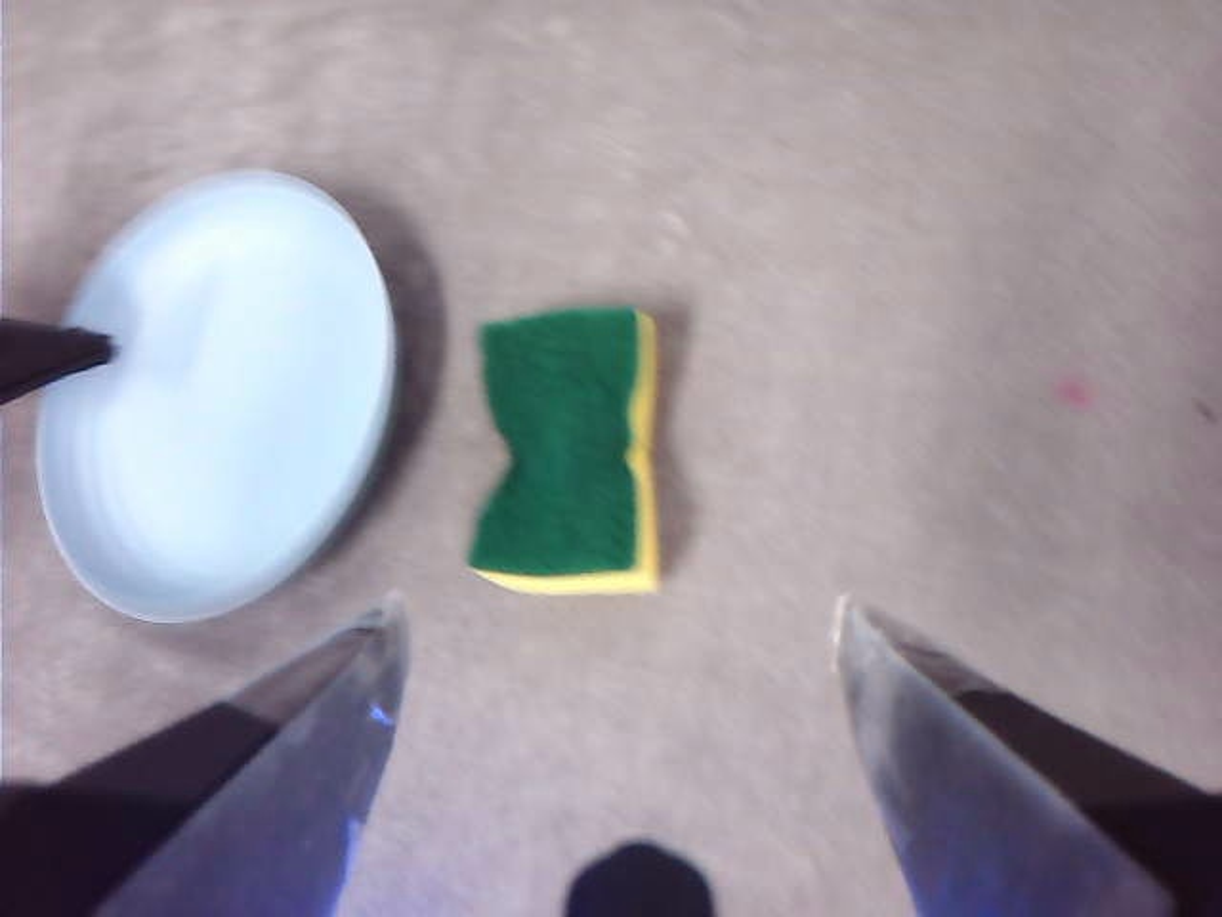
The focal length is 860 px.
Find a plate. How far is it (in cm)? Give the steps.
Location: (205, 459)
Endpoints: (151, 620), (284, 177)
Apparent span = sqrt((284 - 151)^2 + (620 - 177)^2) = 463 px
Actual span ≈ 20.4 cm
Depth = focal length * actual span / apparent span = 860 * 20.4 / 463 = 37.9 cm
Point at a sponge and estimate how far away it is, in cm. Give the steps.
Location: (569, 377)
Endpoints: (564, 310), (564, 593)
Apparent span = 593 - 310 = 283 px
Actual span ≈ 10.3 cm
Depth = focal length * actual span / apparent span = 860 * 10.3 / 283 = 31.3 cm
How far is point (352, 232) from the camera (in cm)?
37.5
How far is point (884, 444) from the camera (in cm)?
30.3
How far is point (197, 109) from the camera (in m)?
0.469
